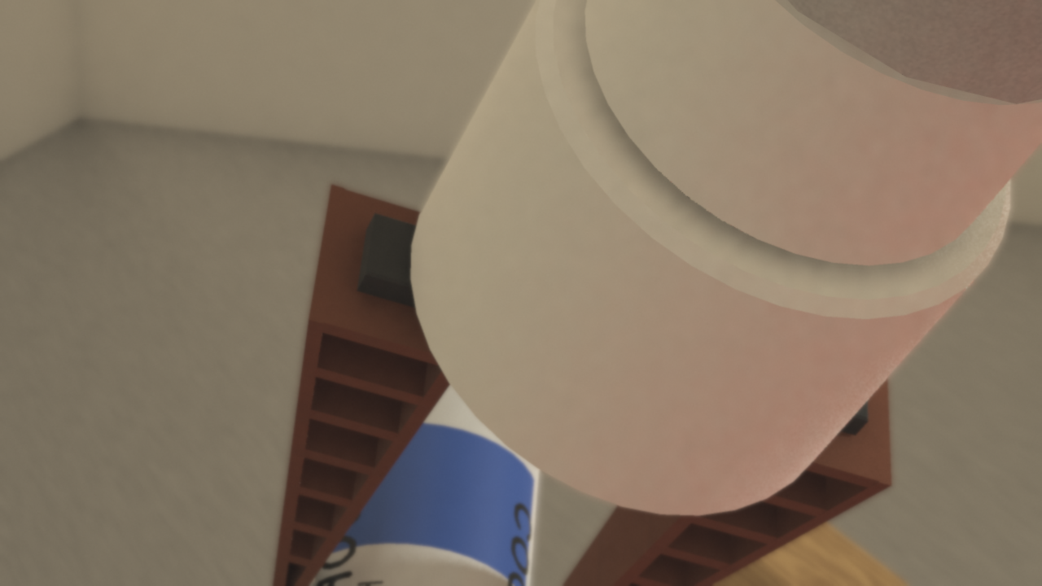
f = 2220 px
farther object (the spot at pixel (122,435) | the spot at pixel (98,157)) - the spot at pixel (98,157)
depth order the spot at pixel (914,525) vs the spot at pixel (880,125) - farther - the spot at pixel (914,525)
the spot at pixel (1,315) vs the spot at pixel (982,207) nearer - the spot at pixel (982,207)
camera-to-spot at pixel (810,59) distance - 1.0 ft
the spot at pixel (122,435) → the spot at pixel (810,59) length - 9.1 ft
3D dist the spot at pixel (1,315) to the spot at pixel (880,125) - 10.5 ft
